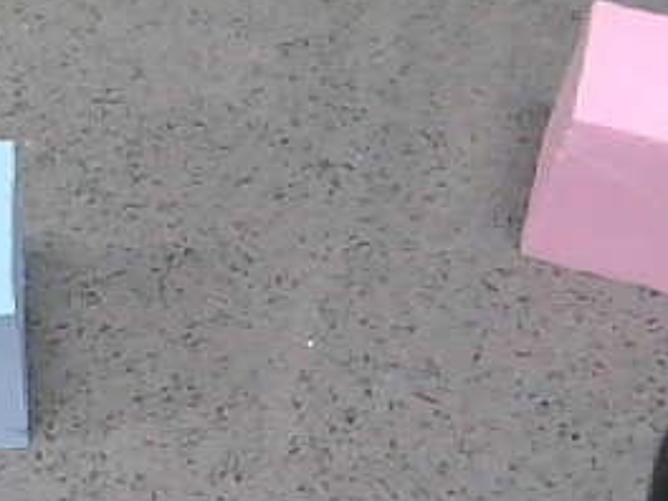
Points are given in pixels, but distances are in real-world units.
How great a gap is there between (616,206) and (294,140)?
111mm

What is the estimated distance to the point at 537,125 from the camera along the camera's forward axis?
0.45m

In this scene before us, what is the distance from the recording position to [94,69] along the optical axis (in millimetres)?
443

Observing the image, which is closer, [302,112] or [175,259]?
[175,259]

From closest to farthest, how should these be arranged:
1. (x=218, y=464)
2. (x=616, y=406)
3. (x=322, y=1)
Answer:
1. (x=218, y=464)
2. (x=616, y=406)
3. (x=322, y=1)

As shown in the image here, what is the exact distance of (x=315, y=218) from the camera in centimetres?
40.7

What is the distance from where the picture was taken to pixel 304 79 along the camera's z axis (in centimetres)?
45.3

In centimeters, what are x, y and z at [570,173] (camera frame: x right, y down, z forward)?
(6.9, -2.3, 37.7)

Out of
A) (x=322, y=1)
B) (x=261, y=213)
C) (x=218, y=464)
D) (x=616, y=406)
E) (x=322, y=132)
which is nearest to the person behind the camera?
(x=218, y=464)

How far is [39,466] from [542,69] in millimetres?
244

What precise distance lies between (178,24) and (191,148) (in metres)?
0.07

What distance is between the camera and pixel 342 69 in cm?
45.9

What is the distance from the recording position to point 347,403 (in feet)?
1.18

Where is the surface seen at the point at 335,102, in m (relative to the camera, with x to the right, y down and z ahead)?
(0.000, -0.053, 0.447)

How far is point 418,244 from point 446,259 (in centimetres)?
1.0

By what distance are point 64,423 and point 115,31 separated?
17.5 centimetres

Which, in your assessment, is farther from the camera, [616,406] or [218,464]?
[616,406]

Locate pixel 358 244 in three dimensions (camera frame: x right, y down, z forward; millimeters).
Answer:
(8, -2, 401)

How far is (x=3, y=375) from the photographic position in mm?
308

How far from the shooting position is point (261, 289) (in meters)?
0.38

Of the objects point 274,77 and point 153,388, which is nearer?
point 153,388

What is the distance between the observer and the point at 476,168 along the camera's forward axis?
1.418 ft

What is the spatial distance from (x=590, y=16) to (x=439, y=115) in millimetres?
70
